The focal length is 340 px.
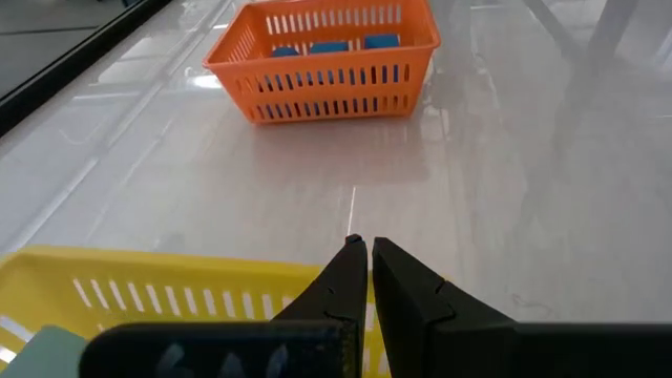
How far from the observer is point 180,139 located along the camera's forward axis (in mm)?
267

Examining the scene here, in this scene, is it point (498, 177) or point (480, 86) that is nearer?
point (498, 177)

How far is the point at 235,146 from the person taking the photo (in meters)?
0.25

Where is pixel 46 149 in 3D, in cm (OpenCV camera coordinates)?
(-24.2, -3.5, 27.9)

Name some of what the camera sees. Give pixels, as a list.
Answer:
- pale teal block [43,347]

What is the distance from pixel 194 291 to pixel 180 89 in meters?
0.25

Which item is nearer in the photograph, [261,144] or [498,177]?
[498,177]

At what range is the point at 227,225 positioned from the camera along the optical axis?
20.4cm

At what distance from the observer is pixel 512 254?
0.17 m

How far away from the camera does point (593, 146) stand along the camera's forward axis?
212 mm

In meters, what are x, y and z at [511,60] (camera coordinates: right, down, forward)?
(0.147, -0.112, 0.287)

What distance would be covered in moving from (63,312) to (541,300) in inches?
8.27

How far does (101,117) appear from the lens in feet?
1.00

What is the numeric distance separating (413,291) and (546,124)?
0.21 metres

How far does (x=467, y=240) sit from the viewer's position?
0.18 meters

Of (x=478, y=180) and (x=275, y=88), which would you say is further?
(x=275, y=88)

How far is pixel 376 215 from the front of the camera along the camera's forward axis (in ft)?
0.64

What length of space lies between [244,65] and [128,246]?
0.430 ft
